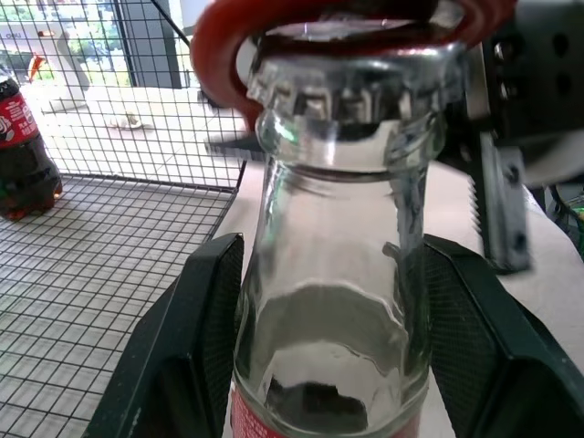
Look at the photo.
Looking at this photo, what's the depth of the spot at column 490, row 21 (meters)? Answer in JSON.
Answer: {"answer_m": 0.060}
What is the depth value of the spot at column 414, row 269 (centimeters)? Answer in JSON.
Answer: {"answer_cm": 7.2}
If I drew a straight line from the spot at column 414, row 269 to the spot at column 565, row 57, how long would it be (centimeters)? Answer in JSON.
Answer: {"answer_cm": 8.1}
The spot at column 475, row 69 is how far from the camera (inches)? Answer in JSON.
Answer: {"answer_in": 4.3}
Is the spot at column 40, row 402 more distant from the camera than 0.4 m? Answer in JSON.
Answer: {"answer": false}
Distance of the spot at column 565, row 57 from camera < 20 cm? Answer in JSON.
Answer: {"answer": true}
